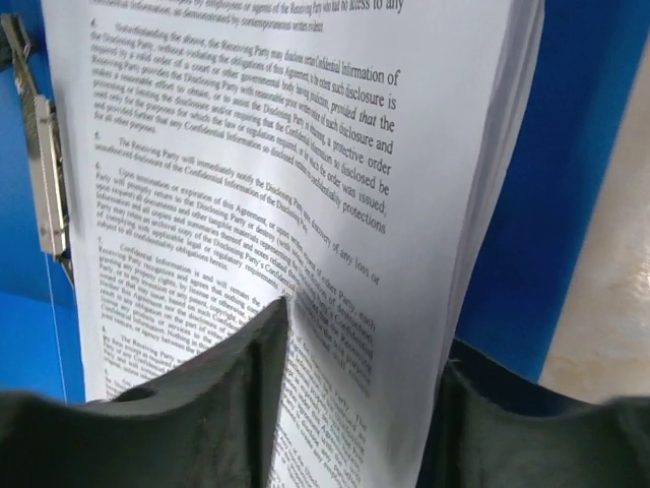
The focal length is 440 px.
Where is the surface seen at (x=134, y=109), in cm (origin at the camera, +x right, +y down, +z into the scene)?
(-7.6, -5.4, 18.1)

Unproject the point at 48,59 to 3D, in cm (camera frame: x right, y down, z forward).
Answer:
(-11.8, -7.9, 19.5)

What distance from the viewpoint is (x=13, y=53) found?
0.622ft

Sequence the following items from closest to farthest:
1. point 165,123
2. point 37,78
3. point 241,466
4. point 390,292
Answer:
point 241,466 < point 390,292 < point 165,123 < point 37,78

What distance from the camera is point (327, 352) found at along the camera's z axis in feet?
0.46

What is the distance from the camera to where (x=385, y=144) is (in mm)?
109

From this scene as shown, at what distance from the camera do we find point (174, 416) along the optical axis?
5.8cm

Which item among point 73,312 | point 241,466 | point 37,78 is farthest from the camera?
point 73,312

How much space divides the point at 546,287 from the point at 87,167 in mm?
191

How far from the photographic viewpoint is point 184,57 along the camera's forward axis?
0.16m

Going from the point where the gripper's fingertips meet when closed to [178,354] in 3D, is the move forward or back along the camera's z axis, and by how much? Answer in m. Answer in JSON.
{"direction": "forward", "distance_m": 0.060}

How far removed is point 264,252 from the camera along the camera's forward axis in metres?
0.17

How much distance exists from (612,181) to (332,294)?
84 mm

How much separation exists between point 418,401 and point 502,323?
0.04 m

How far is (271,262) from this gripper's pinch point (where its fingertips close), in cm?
3.4

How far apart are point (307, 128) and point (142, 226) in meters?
0.10

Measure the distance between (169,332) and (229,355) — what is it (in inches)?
4.85

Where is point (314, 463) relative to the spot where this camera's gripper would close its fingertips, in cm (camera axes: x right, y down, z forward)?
(-1.1, 5.6, 0.6)

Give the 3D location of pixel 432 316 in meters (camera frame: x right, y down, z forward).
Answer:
(0.026, 0.018, 0.105)

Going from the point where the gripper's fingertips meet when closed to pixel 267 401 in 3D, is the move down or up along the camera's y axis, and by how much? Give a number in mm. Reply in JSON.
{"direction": "down", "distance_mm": 19}

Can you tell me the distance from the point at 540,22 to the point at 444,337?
8.4 centimetres

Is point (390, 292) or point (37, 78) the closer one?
point (390, 292)

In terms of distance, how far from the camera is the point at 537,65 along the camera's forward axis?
112mm

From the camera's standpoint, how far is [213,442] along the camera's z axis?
72mm

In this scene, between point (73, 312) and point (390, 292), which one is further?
point (73, 312)

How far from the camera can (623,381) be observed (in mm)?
123

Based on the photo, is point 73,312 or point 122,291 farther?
point 73,312
